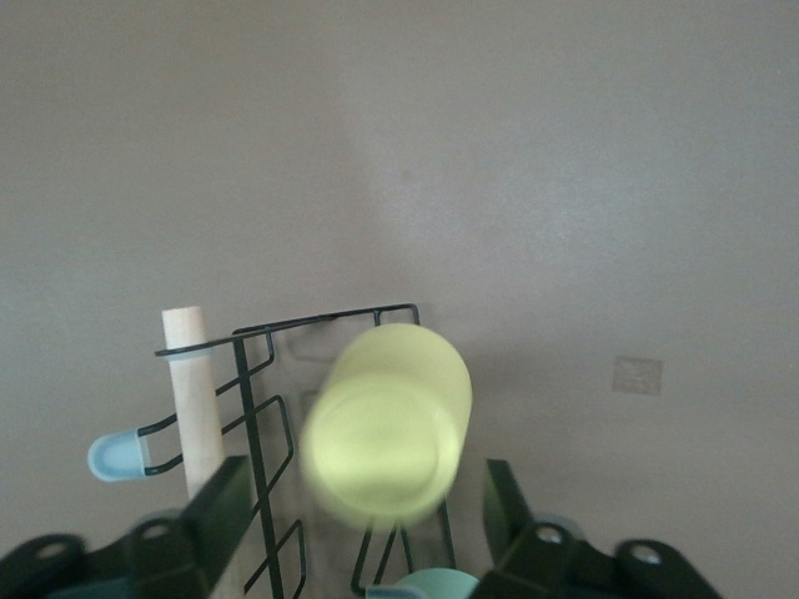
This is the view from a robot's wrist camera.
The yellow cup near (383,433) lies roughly 2 centimetres from the fingertips.
